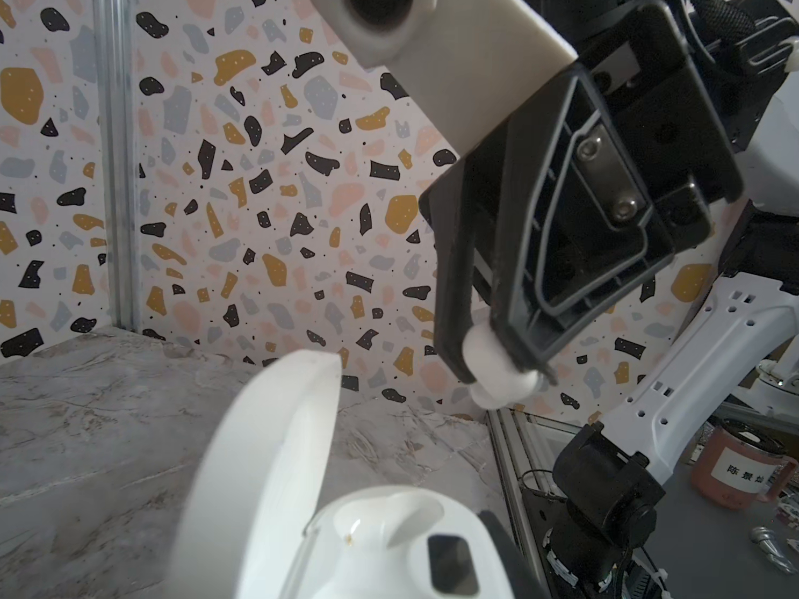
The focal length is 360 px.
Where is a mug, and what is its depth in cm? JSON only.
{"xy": [741, 458], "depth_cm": 53.9}
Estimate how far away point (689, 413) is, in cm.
33.6
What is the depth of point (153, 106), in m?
0.603
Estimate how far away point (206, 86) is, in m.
0.592
